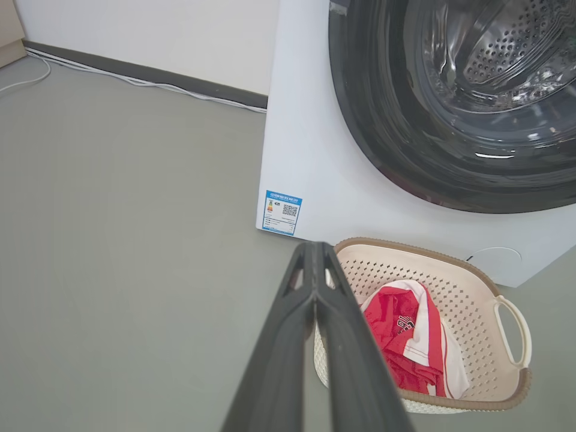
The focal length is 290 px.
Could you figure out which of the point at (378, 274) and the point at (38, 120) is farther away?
Measured from the camera, the farther of the point at (378, 274) and the point at (38, 120) is the point at (38, 120).

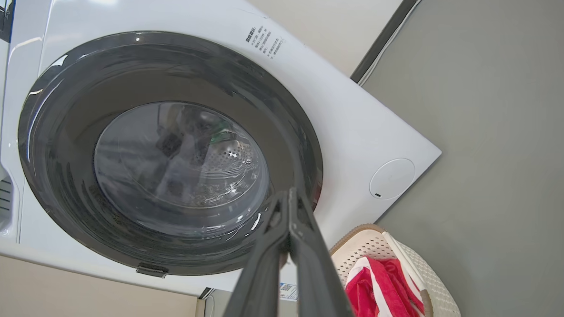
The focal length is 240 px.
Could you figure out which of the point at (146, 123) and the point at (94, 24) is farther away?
Measured from the camera, the farther of the point at (146, 123) and the point at (94, 24) is the point at (146, 123).

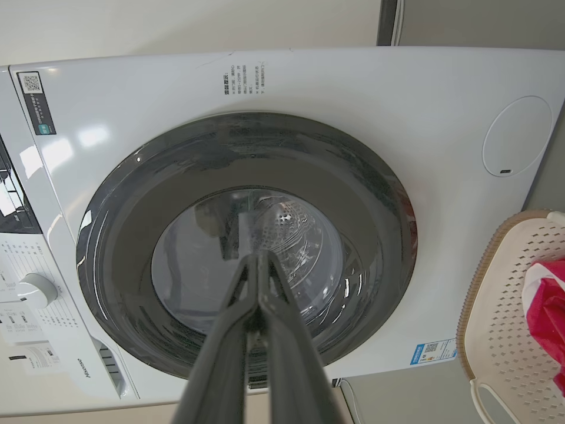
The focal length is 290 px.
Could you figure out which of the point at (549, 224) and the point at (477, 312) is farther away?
Measured from the camera, the farther of the point at (549, 224) and the point at (477, 312) is the point at (477, 312).

